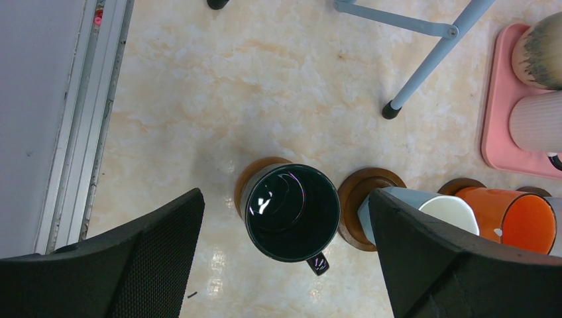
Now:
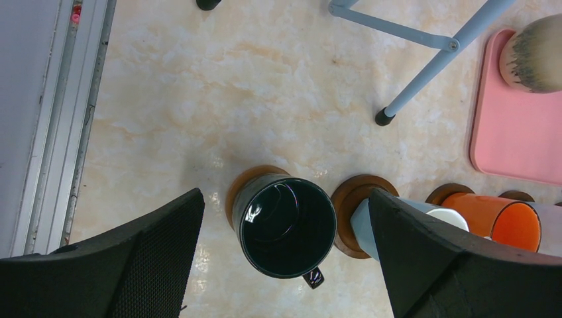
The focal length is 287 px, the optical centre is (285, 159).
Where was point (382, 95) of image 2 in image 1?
[388, 89]
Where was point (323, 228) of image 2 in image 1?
[327, 215]
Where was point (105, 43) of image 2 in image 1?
[123, 42]
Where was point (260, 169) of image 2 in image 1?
[268, 160]
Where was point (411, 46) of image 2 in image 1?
[418, 41]
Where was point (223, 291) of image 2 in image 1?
[232, 280]
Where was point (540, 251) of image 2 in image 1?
[557, 247]
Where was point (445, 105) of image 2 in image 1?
[454, 99]
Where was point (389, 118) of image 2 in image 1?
[395, 111]
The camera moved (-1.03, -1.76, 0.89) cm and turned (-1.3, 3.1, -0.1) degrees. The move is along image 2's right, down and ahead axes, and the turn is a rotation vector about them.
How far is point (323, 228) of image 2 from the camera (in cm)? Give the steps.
Match in image 1: (327, 215)
Lens distortion: small
With the camera's turn undone = (327, 215) rotated by (1.3, -3.1, 0.1) degrees = (311, 208)
Shift in y = 208 − 228 = -20 px
Pixels from centre = 208 − 159 = 49 px
Depth = (focal length × move down − pixels from centre × move ahead) / shift = (287 × (-1.76) − 49 × 0.89) / (-20) = (-505.12 − 43.61) / (-20) = -548.73 / (-20) = 27.4 cm
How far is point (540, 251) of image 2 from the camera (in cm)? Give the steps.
Match in image 1: (557, 247)
Lens distortion: small
With the camera's turn undone = (557, 247) rotated by (1.3, -3.1, 0.1) degrees = (527, 236)
Shift in y = 236 − 251 = -15 px
Pixels from centre = 236 − 159 = 77 px
Depth = (focal length × move down − pixels from centre × move ahead) / shift = (287 × (-1.76) − 77 × 0.89) / (-15) = (-505.12 − 68.53) / (-15) = -573.65 / (-15) = 38.2 cm
